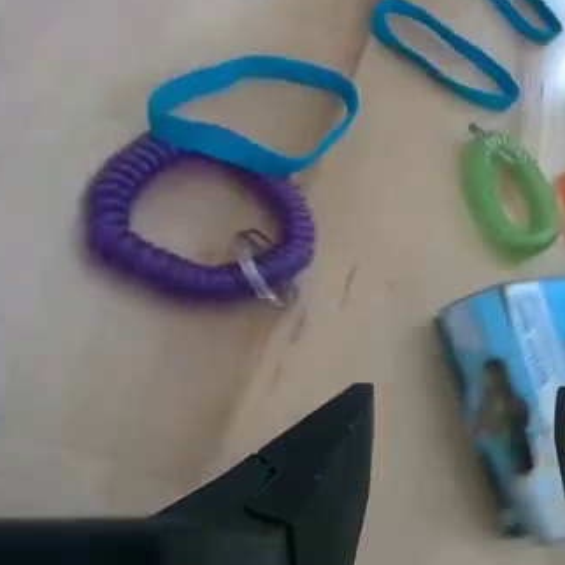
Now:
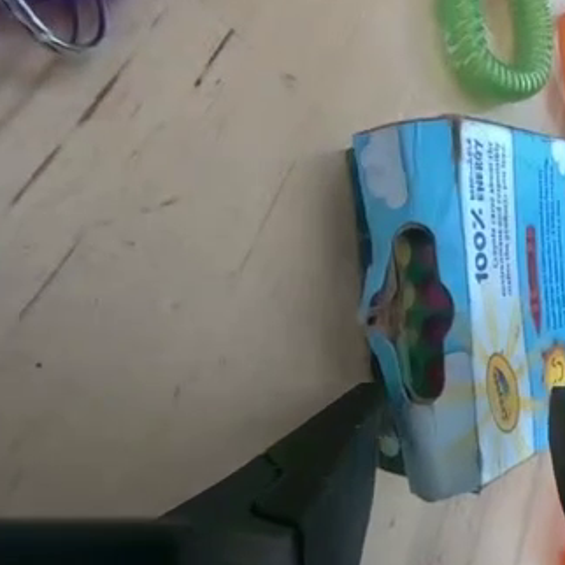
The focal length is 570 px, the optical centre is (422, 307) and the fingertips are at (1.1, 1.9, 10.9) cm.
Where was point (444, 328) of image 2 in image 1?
[525, 423]
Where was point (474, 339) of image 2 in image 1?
[546, 425]
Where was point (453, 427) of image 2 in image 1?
[547, 486]
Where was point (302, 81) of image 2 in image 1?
[398, 284]
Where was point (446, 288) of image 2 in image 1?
[521, 395]
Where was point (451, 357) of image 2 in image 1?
[534, 440]
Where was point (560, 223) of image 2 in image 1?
out of view
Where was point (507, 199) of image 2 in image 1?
[548, 326]
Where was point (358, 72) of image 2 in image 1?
[432, 267]
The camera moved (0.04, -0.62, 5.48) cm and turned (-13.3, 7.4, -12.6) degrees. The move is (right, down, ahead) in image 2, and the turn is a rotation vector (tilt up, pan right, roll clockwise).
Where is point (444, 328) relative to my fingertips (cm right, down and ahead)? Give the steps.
Match in image 1: (525, 423)
Lens distortion: small
With the camera's turn undone = (525, 423) rotated by (13.3, -7.4, 12.6) degrees = (437, 300)
Disparity in y = 300 - 328 = -28 px
Pixels from centre = 300 - 307 = -7 px
Depth = (focal length × move down - pixels from centre × move ahead) / disparity = (570 × (-0.62) - (-7) × 5.48) / (-28) = (-353.4 - (-38.36)) / (-28) = -315.04 / (-28) = 11.3 cm
Right of the camera = (x - centre x) × depth / focal length = (444 - 422) × 11.3 / 570 = 0.4 cm
Down from the camera = (y - centre y) × depth / focal length = (328 - 307) × 11.3 / 570 = 0.4 cm
Offset = (right, down, depth) - fingertips = (0.4, 0.4, 11.3) - (1.1, 1.9, 10.9) = (-0.7, -1.5, 0.4) cm
Between the fingers? maybe
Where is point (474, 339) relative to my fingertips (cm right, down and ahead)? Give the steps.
Match in image 1: (546, 425)
Lens distortion: small
With the camera's turn undone = (546, 425) rotated by (13.3, -7.4, 12.6) degrees = (456, 306)
Disparity in y = 306 - 339 = -33 px
Pixels from centre = 306 - 307 = -1 px
Depth = (focal length × move down - pixels from centre × move ahead) / disparity = (570 × (-0.62) - (-1) × 5.48) / (-33) = (-353.4 - (-5.48)) / (-33) = -347.92 / (-33) = 10.5 cm
Right of the camera = (x - centre x) × depth / focal length = (474 - 422) × 10.5 / 570 = 1.0 cm
Down from the camera = (y - centre y) × depth / focal length = (339 - 307) × 10.5 / 570 = 0.6 cm
Offset = (right, down, depth) - fingertips = (1.0, 0.6, 10.5) - (1.1, 1.9, 10.9) = (-0.1, -1.3, -0.4) cm
Between the fingers? maybe
